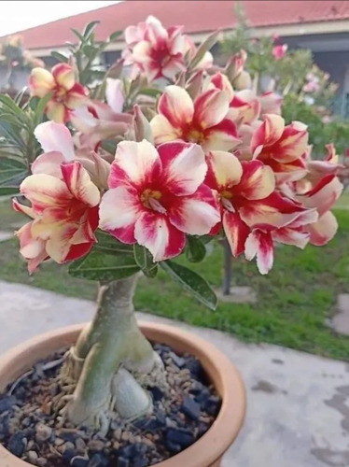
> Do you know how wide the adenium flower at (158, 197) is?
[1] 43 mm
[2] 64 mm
[2] 64 mm
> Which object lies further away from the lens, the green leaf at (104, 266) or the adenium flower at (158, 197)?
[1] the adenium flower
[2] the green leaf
[2] the green leaf
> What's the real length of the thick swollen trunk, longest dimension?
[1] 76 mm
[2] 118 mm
[2] 118 mm
